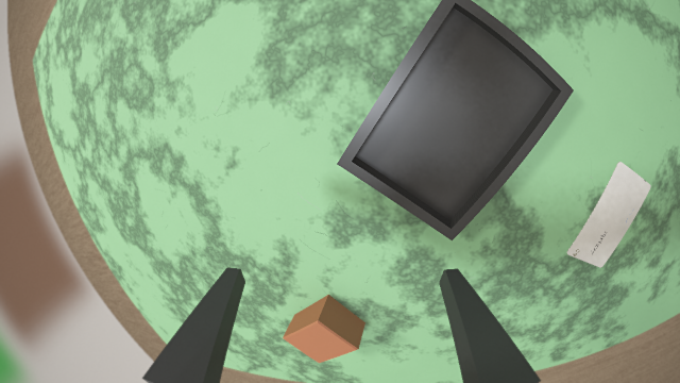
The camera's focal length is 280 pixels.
<question>How far back from the lens is the card near 610,216?
A) 0.145 metres B) 0.246 metres</question>
<answer>A)</answer>
<question>I need the actual distance from the block near 325,330 to the tray near 456,117, not the on-screen one.
A) 0.193 metres B) 0.393 metres C) 0.095 metres D) 0.047 metres</question>
<answer>A)</answer>
<question>please estimate depth for the block near 325,330
A) 0.057 metres B) 0.216 metres C) 0.111 metres D) 0.421 metres</question>
<answer>B)</answer>
<question>What's the range from the camera to the tray near 456,117?
A) 0.060 metres B) 0.153 metres C) 0.096 metres</question>
<answer>B)</answer>
<question>How far into the scene is the spot at pixel 541,222, counting from the camera?
A) 0.166 metres B) 0.318 metres</question>
<answer>A)</answer>
<question>Now determine: the spot at pixel 207,203 or the spot at pixel 256,299, which is farther from the camera?
A) the spot at pixel 207,203 B) the spot at pixel 256,299</question>
<answer>B)</answer>
